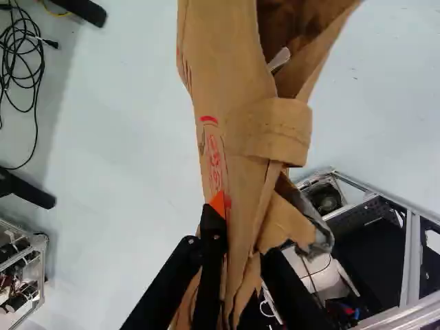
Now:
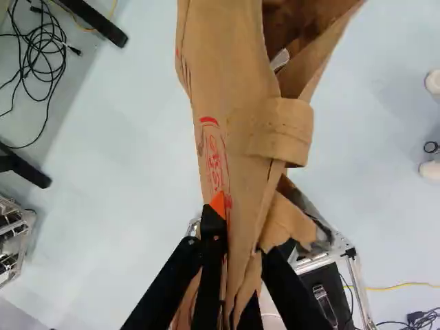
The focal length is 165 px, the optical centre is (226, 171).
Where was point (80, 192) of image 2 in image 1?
[87, 207]
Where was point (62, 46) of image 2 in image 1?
[38, 41]
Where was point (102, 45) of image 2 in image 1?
[79, 28]
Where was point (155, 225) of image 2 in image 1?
[175, 236]
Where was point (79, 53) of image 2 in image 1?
[56, 46]
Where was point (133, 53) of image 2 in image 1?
[114, 32]
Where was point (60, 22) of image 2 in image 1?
[30, 14]
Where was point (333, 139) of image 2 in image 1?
[390, 96]
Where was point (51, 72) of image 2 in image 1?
[31, 76]
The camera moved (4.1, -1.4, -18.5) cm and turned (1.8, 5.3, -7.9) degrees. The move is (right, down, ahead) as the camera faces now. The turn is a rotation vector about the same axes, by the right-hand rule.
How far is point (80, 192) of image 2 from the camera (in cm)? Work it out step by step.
Match in image 1: (87, 207)
Lens distortion: small
With the camera's turn undone = (87, 207) rotated by (-1.8, -5.3, 7.9) degrees = (53, 193)
Parallax in x = 53 − 80 = -27 px
Pixels from centre = 53 − 226 = -173 px
Depth = (focal length × move right − pixels from centre × move ahead) / parallax = (165 × 4.1 − (-173) × (-18.5)) / (-27) = (676.5 − 3200.5) / (-27) = -2524 / (-27) = 93.5 cm
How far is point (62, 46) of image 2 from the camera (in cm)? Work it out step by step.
Match in image 1: (38, 41)
Lens distortion: too large to triangulate
Depth by eye ≈ 76.8 cm
